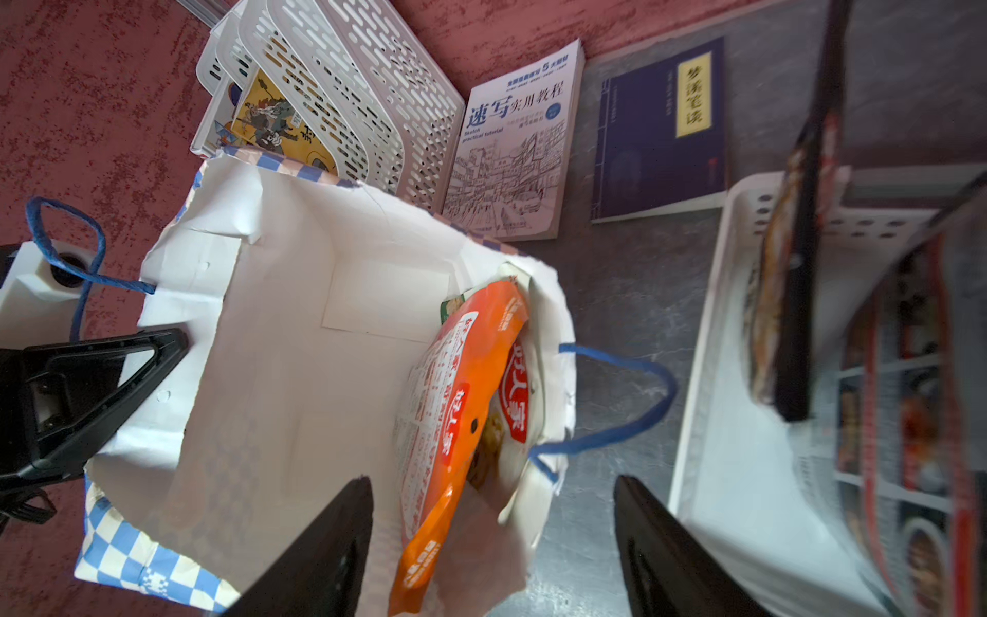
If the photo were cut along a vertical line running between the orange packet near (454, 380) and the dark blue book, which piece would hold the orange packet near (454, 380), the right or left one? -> Left.
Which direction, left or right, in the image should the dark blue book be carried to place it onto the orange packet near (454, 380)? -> Left.
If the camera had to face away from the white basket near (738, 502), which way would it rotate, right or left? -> Left.
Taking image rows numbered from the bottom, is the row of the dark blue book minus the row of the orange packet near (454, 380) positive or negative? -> Positive.
